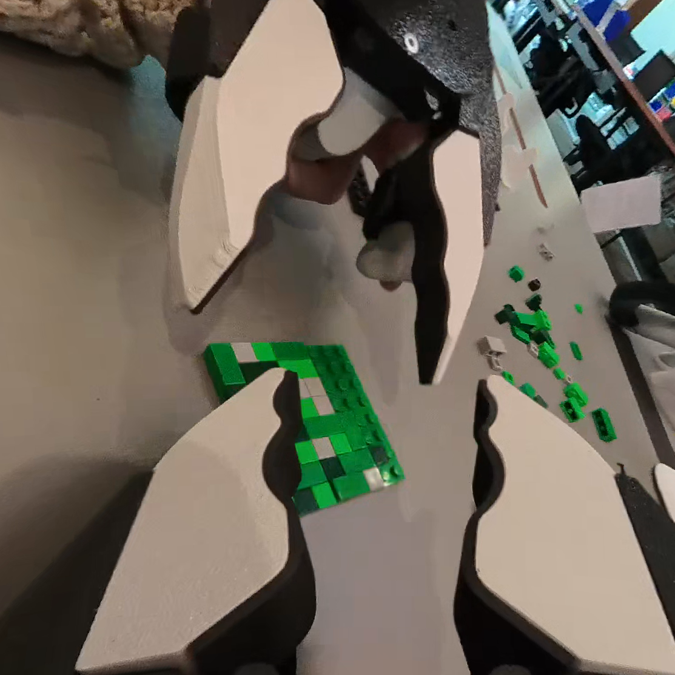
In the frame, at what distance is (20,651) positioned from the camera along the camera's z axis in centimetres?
6.0

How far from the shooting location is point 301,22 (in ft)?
0.49

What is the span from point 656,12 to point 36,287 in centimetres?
665.3

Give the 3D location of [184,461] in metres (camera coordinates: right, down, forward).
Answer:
(-0.029, 0.024, 0.094)

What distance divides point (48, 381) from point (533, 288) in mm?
362

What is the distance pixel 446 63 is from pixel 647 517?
0.16 m

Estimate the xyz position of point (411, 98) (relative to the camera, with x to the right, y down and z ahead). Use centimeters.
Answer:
(2.7, -7.9, 18.2)

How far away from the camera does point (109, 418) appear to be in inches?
5.58

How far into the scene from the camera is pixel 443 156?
17.9cm

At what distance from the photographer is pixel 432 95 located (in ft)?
0.59

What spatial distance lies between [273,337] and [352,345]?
0.04m

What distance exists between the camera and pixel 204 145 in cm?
13.2

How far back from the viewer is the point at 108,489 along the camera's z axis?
12.9 centimetres

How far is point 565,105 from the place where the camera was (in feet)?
12.82

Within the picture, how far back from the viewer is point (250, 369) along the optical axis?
0.17 m

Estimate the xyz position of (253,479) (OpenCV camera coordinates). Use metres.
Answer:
(-0.015, 0.027, 0.088)
